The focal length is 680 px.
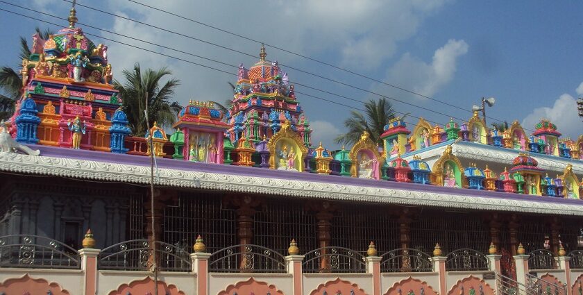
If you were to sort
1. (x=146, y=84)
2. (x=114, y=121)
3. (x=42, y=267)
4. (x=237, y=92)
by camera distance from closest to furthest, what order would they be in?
1. (x=42, y=267)
2. (x=114, y=121)
3. (x=146, y=84)
4. (x=237, y=92)

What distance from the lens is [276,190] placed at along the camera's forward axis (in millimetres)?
17578

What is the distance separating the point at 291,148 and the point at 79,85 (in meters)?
6.31

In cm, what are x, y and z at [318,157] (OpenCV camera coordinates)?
(80, 29, 2039)

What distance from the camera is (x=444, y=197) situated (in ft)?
69.9

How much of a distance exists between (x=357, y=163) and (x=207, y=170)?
5586 millimetres

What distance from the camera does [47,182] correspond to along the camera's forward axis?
1576cm

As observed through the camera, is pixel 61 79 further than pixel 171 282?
Yes

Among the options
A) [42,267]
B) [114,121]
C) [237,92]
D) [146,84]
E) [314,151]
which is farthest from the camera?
[237,92]

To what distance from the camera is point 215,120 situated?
61.5 ft

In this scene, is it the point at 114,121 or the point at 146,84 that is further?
the point at 146,84

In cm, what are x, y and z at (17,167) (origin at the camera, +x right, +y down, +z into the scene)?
(-573, 42, 1424)

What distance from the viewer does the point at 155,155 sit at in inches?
681

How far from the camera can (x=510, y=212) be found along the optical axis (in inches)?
927

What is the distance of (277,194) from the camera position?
17578mm

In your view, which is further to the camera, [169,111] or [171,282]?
[169,111]

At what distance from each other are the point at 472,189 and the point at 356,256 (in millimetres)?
5566

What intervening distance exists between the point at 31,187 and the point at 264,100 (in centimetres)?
2108

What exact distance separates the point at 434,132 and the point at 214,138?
11727mm

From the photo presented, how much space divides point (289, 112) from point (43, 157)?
72.4 ft

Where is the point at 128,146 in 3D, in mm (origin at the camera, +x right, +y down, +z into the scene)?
(-4172, -36, 17438)

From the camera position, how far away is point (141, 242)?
16328 mm

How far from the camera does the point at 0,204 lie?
1697cm
